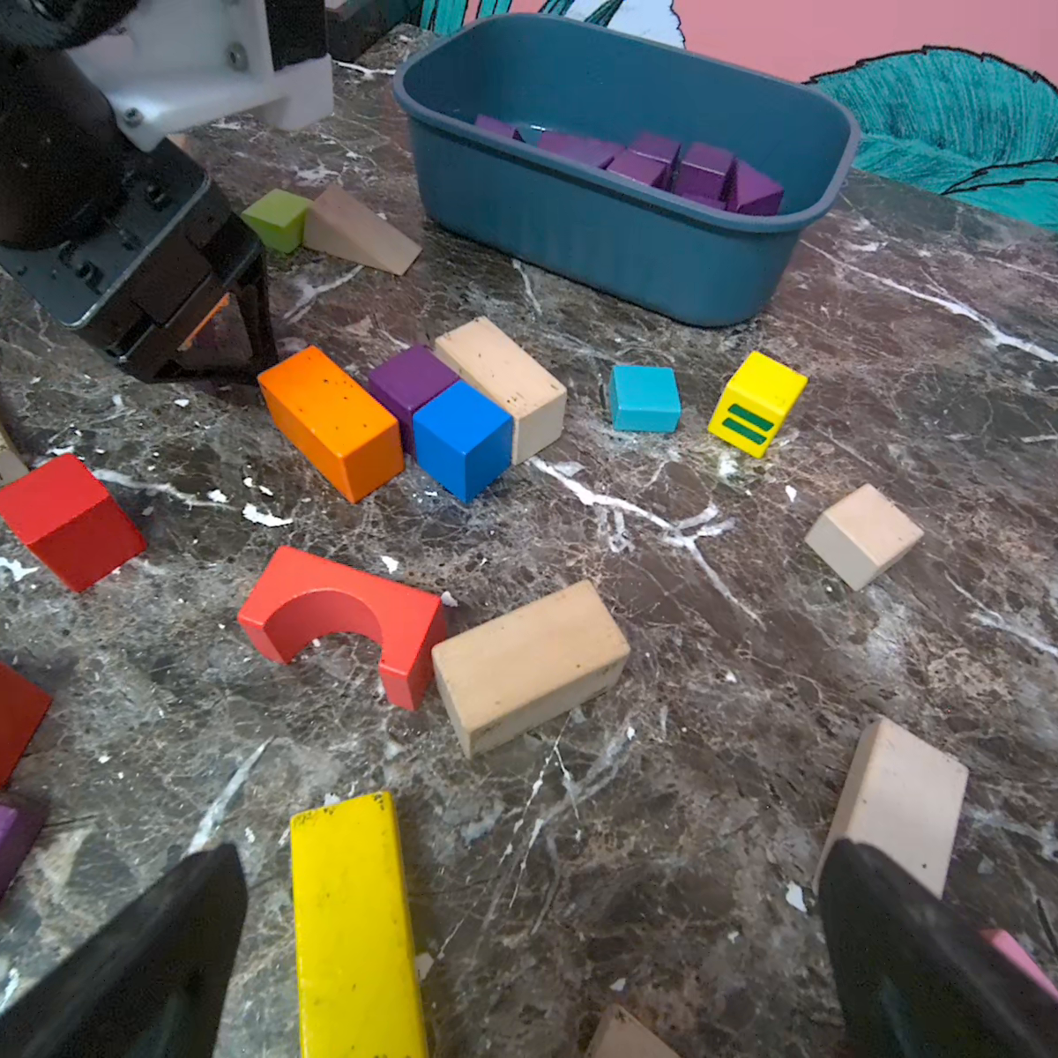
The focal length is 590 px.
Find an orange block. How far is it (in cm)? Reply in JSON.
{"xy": [345, 431], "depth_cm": 23.9}
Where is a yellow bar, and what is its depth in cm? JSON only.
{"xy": [362, 1016], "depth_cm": 15.2}
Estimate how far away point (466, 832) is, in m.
0.190
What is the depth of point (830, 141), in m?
0.340
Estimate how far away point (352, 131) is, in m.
0.428
